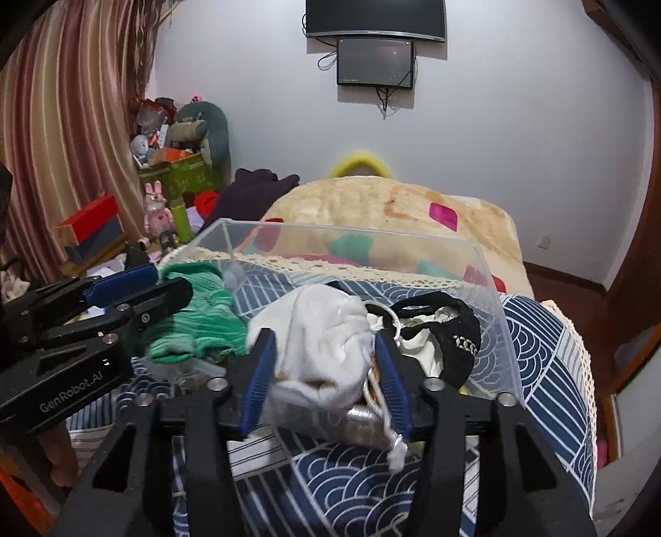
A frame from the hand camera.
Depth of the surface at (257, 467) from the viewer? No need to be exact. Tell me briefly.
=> The camera is 129 millimeters from the surface at (257, 467).
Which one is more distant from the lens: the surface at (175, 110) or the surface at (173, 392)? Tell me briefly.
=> The surface at (175, 110), it's more distant.
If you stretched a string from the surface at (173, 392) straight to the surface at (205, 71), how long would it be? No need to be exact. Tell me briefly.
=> My estimate is 1933 millimeters.
